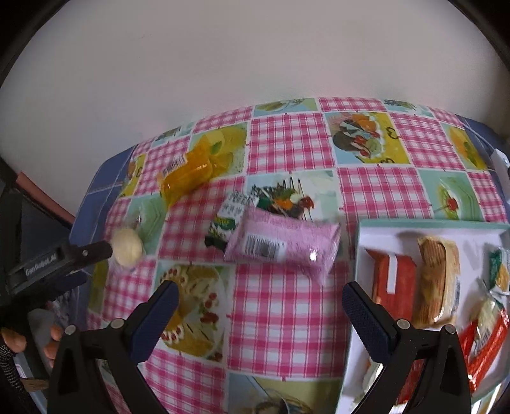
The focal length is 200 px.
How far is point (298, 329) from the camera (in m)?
0.172
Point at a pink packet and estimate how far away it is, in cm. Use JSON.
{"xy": [283, 243], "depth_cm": 17.6}
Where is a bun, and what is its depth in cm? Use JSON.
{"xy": [127, 246], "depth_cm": 23.4}
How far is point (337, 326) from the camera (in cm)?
16.2
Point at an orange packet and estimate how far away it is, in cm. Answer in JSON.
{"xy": [191, 175], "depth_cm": 26.3}
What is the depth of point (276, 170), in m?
0.261
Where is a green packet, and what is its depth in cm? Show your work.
Pixel: (231, 219)
Edges: (210, 245), (245, 194)
Size in the image = sqrt((245 - 210)**2 + (245 - 194)**2) = 62 px
Real size ~ 7.2 cm
Distance from the camera = focal length * real size / size in the image = 200 * 7.2 / 62 = 23.2 cm
